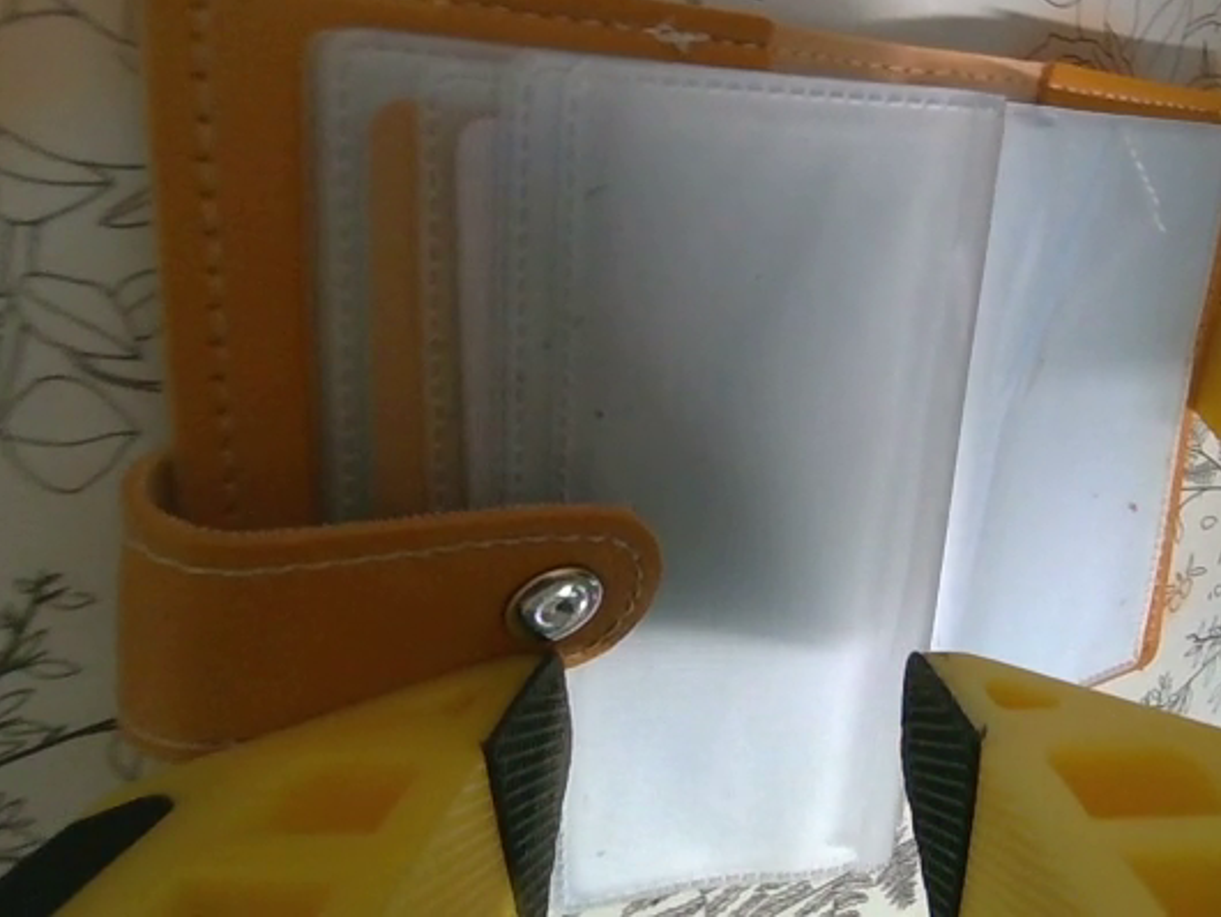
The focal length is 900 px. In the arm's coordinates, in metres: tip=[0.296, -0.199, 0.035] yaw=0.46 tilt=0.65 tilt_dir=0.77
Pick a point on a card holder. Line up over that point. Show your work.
Card holder: at (249, 226)
Where the gripper would land: (682, 651)
Error right in the image: about -0.036 m
Error up in the image: about 0.050 m
Image right, in the arm's axes = (cos(yaw), sin(yaw)) = (cos(0.46), sin(0.46)) = (0.896, 0.444)
Image up, in the arm's axes = (-sin(yaw), cos(yaw)) = (-0.444, 0.896)
Move = error right * image right + error up * image up = -0.036 * (0.896, 0.444) + 0.050 * (-0.444, 0.896) = (-0.054, 0.029) m
Target = tip + move = (0.296, -0.199) + (-0.054, 0.029) = (0.242, -0.170) m
Distance to move = sqrt((-0.054)^2 + 0.029^2) = 0.061 m
Lined up already (within 0.02 m)? 0.061 >= 0.02, so no
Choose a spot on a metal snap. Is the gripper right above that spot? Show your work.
Metal snap: at (560, 607)
Where the gripper would land: (682, 651)
Error right in the image: about -0.016 m
Error up in the image: about 0.012 m
Image right, in the arm's axes = (cos(yaw), sin(yaw)) = (cos(0.46), sin(0.46)) = (0.896, 0.444)
Image up, in the arm's axes = (-sin(yaw), cos(yaw)) = (-0.444, 0.896)
Move = error right * image right + error up * image up = -0.016 * (0.896, 0.444) + 0.012 * (-0.444, 0.896) = (-0.020, 0.004) m
Target = tip + move = (0.296, -0.199) + (-0.020, 0.004) = (0.276, -0.195) m
Distance to move = sqrt((-0.020)^2 + 0.004^2) = 0.02040 m
Lined up (within 0.02 m)? 0.02040 >= 0.02, so no
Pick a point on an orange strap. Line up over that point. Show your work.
Orange strap: at (321, 620)
Where the gripper would land: (682, 651)
Error right in the image: about -0.037 m
Error up in the image: about 0.018 m
Image right, in the arm's axes = (cos(yaw), sin(yaw)) = (cos(0.46), sin(0.46)) = (0.896, 0.444)
Image up, in the arm's axes = (-sin(yaw), cos(yaw)) = (-0.444, 0.896)
Move = error right * image right + error up * image up = -0.037 * (0.896, 0.444) + 0.018 * (-0.444, 0.896) = (-0.041, 0.000) m
Target = tip + move = (0.296, -0.199) + (-0.041, 0.000) = (0.255, -0.199) m
Distance to move = sqrt((-0.041)^2 + 0.000^2) = 0.041 m
Lined up already (within 0.02 m)? 0.041 >= 0.02, so no
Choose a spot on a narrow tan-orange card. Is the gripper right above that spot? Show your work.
Narrow tan-orange card: at (395, 309)
Where the gripper would land: (682, 651)
Error right in the image: about -0.026 m
Error up in the image: about 0.042 m
Image right, in the arm's axes = (cos(yaw), sin(yaw)) = (cos(0.46), sin(0.46)) = (0.896, 0.444)
Image up, in the arm's axes = (-sin(yaw), cos(yaw)) = (-0.444, 0.896)
Move = error right * image right + error up * image up = -0.026 * (0.896, 0.444) + 0.042 * (-0.444, 0.896) = (-0.042, 0.026) m
Target = tip + move = (0.296, -0.199) + (-0.042, 0.026) = (0.254, -0.173) m
Distance to move = sqrt((-0.042)^2 + 0.026^2) = 0.049 m
Lined up (within 0.02 m)? 0.049 >= 0.02, so no
